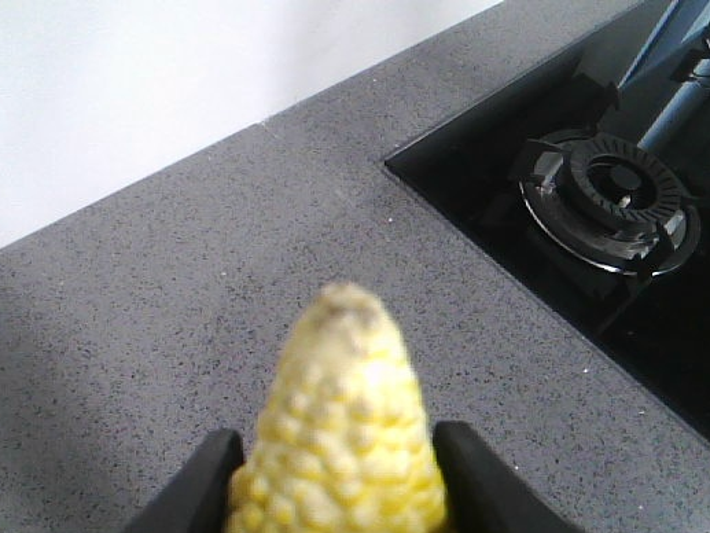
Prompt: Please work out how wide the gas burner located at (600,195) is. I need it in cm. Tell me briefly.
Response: Close to 18.2 cm.

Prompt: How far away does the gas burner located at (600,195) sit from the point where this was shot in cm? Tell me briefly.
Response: The camera is 59.9 cm from the gas burner located at (600,195).

